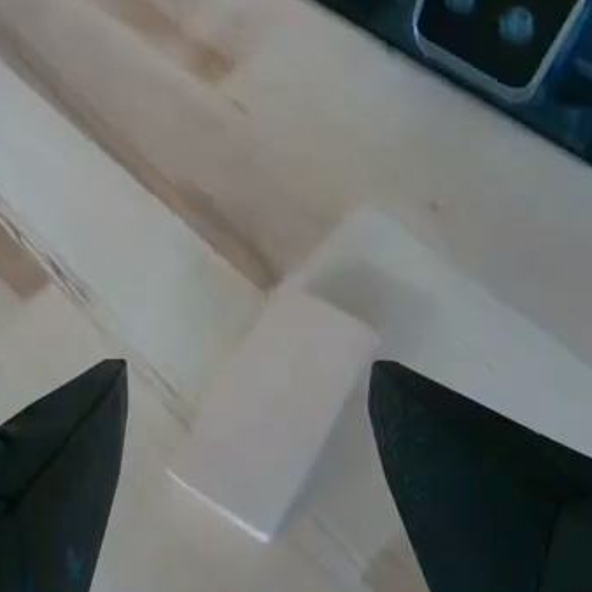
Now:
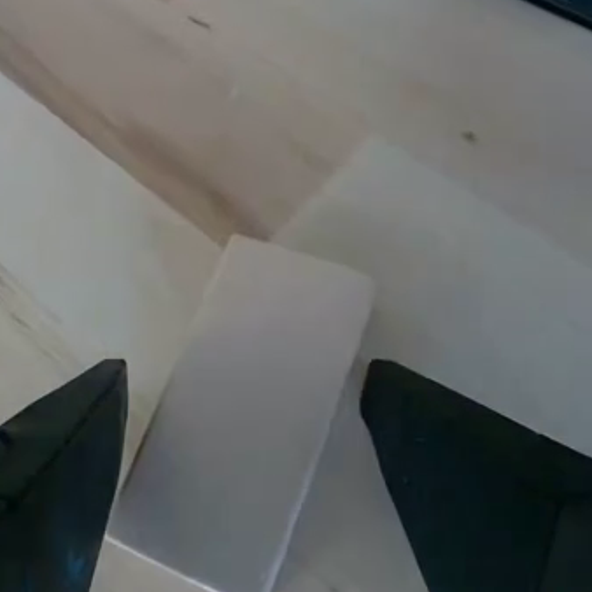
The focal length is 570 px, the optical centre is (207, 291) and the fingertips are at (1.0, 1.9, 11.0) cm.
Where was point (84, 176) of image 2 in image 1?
[151, 223]
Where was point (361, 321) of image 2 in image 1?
[364, 360]
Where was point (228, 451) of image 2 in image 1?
[254, 428]
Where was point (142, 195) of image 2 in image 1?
[195, 242]
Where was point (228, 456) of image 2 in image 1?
[254, 431]
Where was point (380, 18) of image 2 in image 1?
[375, 111]
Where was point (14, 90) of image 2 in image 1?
[98, 152]
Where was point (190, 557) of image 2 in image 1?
[226, 495]
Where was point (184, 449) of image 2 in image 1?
[222, 428]
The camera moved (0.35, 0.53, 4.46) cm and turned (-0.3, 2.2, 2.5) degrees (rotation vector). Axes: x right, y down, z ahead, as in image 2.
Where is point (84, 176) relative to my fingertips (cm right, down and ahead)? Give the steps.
Same point in image 1: (151, 223)
Lens distortion: small
With the camera's turn undone = (151, 223) rotated by (0.3, -2.2, -2.5) degrees = (126, 223)
Disparity in y = 223 - 176 = 47 px
Pixels from centre = 223 - 291 = -68 px
Depth = (focal length * move down - pixels from centre * move ahead) / disparity = (570 * 0.53 - (-68) * 4.46) / 47 = (302.1 - (-303.28)) / 47 = 605.38 / 47 = 12.9 cm
Right of the camera = (x - centre x) * depth / focal length = (84 - 207) * 12.9 / 570 = -2.8 cm
Down from the camera = (y - centre y) * depth / focal length = (176 - 291) * 12.9 / 570 = -2.6 cm
Offset = (right, down, depth) - fingertips = (-2.8, -2.6, 12.9) - (1.0, 1.9, 11.0) = (-3.8, -4.5, 1.9) cm
Is that point where the fingertips would close? no
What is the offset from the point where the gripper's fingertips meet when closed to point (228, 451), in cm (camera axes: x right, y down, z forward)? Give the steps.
Same point in image 1: (254, 428)
Lens distortion: small
With the camera's turn undone = (254, 428) rotated by (0.3, -2.2, -2.5) degrees = (238, 423)
Disparity in y = 423 - 451 = -28 px
Pixels from centre = 423 - 291 = 132 px
Depth = (focal length * move down - pixels from centre * move ahead) / disparity = (570 * 0.53 - 132 * 4.46) / (-28) = (302.1 - 588.72) / (-28) = -286.62 / (-28) = 10.2 cm
Right of the camera = (x - centre x) * depth / focal length = (228 - 207) * 10.2 / 570 = 0.4 cm
Down from the camera = (y - centre y) * depth / focal length = (451 - 291) * 10.2 / 570 = 2.9 cm
Offset = (right, down, depth) - fingertips = (0.4, 2.9, 10.2) - (1.0, 1.9, 11.0) = (-0.6, 1.0, -0.8) cm
Is that point where the fingertips would close? yes
